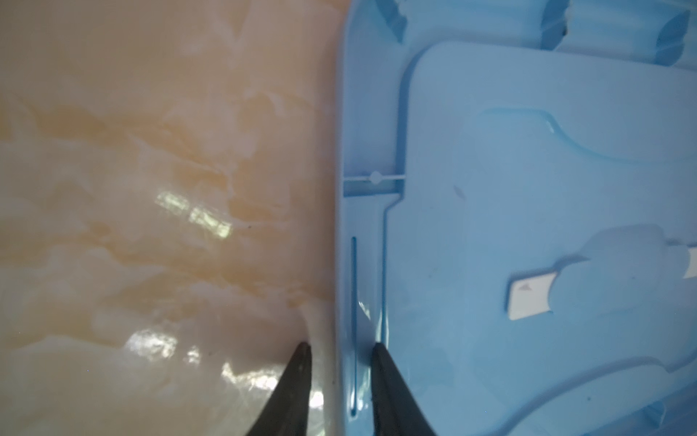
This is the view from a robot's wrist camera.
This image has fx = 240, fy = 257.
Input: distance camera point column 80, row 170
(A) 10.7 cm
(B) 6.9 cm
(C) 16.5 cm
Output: B
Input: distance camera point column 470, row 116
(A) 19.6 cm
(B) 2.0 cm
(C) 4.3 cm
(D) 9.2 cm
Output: D
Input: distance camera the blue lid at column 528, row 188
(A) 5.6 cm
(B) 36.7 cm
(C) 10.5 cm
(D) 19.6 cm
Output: C
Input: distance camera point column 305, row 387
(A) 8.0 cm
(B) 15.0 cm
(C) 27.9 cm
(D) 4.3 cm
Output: A
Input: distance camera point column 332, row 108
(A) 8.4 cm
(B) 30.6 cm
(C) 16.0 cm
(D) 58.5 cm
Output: A
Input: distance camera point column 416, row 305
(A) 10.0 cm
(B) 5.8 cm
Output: A
